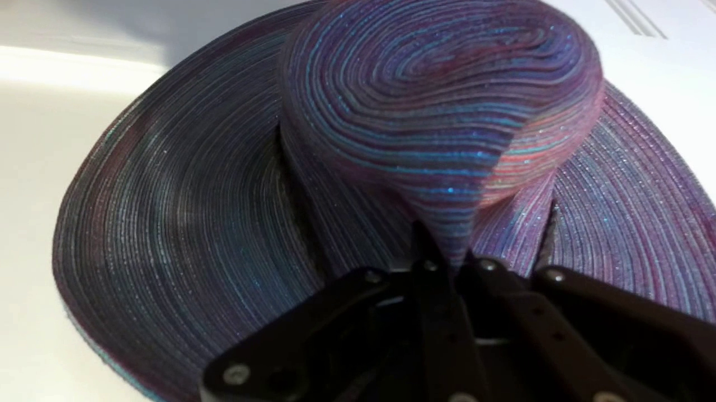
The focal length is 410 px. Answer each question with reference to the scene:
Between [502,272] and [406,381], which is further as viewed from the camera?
[502,272]

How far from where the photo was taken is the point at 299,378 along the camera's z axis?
0.087m

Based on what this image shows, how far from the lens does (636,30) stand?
47.0 centimetres

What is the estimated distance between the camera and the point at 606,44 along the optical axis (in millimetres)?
443

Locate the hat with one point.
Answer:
(386, 146)

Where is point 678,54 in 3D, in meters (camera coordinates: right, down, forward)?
(0.341, -0.159, 0.439)

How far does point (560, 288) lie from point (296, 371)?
2.97 inches

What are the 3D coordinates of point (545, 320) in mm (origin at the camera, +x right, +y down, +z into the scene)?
(42, 27, 93)

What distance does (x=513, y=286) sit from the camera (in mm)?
114

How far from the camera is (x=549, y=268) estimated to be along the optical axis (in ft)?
0.405

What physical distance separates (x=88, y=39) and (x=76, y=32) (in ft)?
0.050

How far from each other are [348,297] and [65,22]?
381 millimetres

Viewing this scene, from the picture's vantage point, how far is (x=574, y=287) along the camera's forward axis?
11.3 centimetres

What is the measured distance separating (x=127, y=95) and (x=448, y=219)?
29.4 centimetres

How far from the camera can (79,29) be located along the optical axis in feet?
1.117

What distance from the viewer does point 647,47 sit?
17.51 inches

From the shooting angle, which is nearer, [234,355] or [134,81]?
[234,355]
